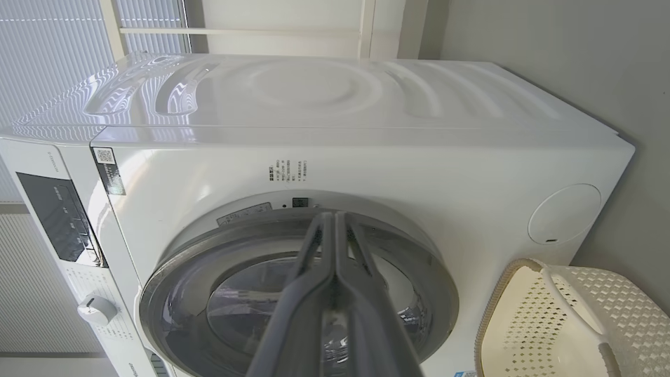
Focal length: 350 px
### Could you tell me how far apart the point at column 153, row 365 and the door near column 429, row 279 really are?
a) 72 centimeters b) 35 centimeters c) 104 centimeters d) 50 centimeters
d)

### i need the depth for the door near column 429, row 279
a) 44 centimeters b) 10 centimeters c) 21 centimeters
a)

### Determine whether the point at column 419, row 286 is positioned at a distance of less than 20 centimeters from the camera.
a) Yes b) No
b)

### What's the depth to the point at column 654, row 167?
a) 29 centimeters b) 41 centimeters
b)

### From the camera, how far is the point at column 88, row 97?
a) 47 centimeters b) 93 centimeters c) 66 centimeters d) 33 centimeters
a)

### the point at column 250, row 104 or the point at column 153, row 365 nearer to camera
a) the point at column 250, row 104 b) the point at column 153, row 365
a)

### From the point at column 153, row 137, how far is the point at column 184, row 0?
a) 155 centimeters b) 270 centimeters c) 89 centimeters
c)

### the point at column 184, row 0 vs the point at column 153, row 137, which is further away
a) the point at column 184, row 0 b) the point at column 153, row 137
a)

